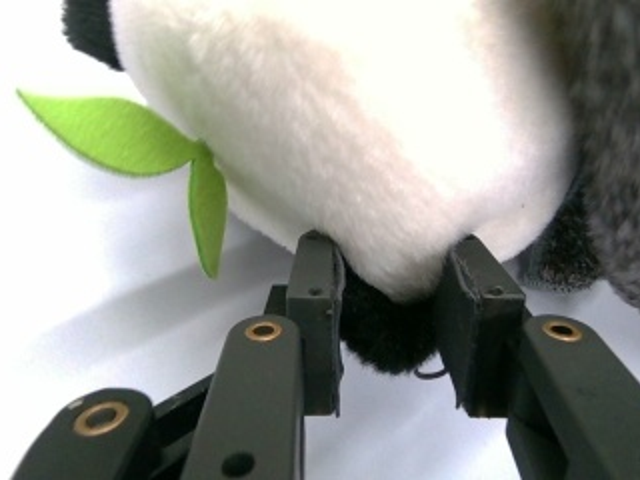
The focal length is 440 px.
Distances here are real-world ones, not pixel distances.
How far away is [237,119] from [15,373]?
4.08 inches

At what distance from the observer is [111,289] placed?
14.8cm

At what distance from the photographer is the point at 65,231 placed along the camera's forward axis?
0.506ft

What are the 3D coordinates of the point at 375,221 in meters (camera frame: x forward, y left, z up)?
(0.087, -0.011, 0.004)

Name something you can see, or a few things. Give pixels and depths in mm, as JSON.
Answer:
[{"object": "panda", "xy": [355, 131], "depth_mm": 81}]

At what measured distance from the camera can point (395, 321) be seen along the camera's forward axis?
0.095 meters

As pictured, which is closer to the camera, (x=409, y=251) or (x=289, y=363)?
(x=289, y=363)

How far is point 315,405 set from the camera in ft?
0.260

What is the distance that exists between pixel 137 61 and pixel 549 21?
0.098 metres

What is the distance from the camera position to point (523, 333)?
68 mm

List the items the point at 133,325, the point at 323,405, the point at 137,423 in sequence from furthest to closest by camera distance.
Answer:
the point at 133,325
the point at 323,405
the point at 137,423

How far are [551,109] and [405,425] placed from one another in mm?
113

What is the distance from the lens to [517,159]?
0.283 feet

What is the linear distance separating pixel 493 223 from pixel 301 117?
0.047 m

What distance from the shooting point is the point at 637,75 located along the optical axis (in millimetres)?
94

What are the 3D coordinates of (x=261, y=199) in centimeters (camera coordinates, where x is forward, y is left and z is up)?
(10.5, 1.4, 1.0)

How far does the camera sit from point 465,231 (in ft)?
0.294
